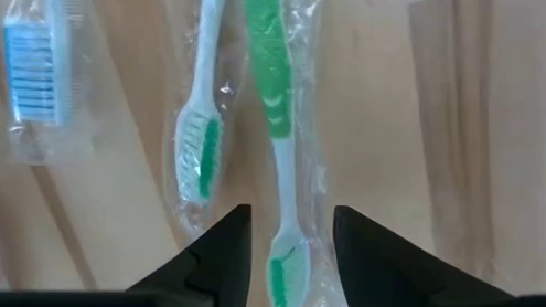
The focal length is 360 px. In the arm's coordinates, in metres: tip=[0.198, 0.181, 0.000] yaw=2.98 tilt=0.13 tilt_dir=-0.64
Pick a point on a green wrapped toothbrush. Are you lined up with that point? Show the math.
Green wrapped toothbrush: at (270, 124)
Where the gripper would land: (293, 201)
Error right in the image ≈ -0.007 m
Error up in the image ≈ 0.027 m
Image right, in the arm's axes = (cos(yaw), sin(yaw)) = (cos(2.98), sin(2.98)) = (-0.987, 0.161)
Image up, in the arm's axes = (-sin(yaw), cos(yaw)) = (-0.161, -0.987)
Move = error right × image right + error up × image up = -0.007 × (-0.987, 0.161) + 0.027 × (-0.161, -0.987) = (0.003, -0.028) m
New position = tip + move = (0.198, 0.181) + (0.003, -0.028) = (0.201, 0.153) m
Length of the move = √(0.003² + (-0.028)²) = 0.028 m
Lined up (within 0.02 m)? 0.028 ≥ 0.02, so no
